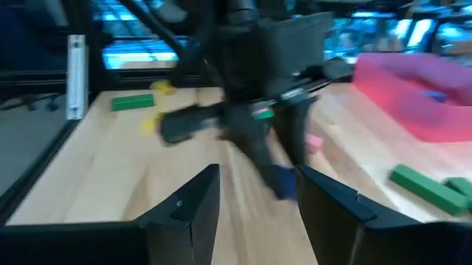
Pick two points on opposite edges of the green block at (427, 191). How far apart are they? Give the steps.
True span ≈ 2.5 cm
Edges: (424, 199), (434, 181)
Span in pixels = √((434 - 424)² + (199 - 181)²) = 21 px
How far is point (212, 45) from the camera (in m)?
0.187
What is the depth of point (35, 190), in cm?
26.6
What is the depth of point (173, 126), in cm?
16.2
